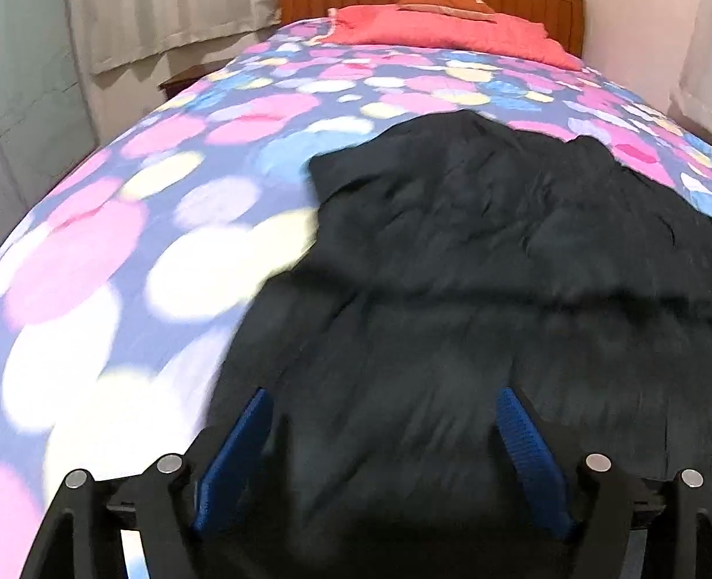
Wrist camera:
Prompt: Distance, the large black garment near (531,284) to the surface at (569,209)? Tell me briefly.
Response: Around 3.3 in, point to point.

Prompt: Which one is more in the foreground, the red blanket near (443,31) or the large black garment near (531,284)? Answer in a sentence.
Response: The large black garment is closer.

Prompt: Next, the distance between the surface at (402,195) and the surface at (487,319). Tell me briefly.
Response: About 4.6 in.

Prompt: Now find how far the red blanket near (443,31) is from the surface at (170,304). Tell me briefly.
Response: ~49.8 in

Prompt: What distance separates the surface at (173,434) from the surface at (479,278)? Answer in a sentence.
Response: I get 7.5 in.

